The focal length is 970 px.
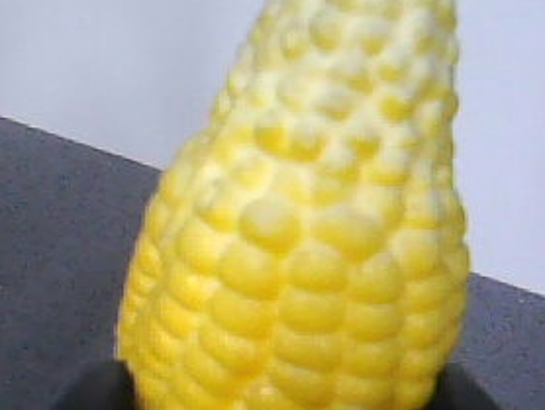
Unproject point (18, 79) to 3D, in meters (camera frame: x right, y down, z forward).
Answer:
(-0.197, -0.098, 0.756)

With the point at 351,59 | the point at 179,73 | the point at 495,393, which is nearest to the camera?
the point at 351,59

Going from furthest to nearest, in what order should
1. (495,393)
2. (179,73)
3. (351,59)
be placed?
(179,73)
(495,393)
(351,59)

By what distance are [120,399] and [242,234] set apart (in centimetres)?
2.3

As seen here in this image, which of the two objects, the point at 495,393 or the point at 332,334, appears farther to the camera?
the point at 495,393

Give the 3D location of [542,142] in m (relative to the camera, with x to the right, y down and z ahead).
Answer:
(0.168, -0.039, 0.601)

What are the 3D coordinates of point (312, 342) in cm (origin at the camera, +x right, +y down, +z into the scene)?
(0.4, 1.4, 9.7)

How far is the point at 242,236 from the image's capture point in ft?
0.32

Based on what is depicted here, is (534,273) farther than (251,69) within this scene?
Yes

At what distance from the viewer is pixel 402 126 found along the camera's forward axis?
97 mm

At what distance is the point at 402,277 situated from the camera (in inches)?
3.86

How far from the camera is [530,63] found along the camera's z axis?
573mm

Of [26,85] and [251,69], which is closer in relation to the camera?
[251,69]

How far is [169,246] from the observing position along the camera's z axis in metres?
0.10

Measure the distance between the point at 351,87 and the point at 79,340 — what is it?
549 mm

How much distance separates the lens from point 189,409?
0.336ft

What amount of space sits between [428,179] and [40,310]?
568 mm

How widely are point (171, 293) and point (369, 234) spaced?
23mm

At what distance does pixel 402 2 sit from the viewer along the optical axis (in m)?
0.10

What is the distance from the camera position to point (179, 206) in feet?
0.34

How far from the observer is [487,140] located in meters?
0.61

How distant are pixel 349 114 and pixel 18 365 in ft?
1.78

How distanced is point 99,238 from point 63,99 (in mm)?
127
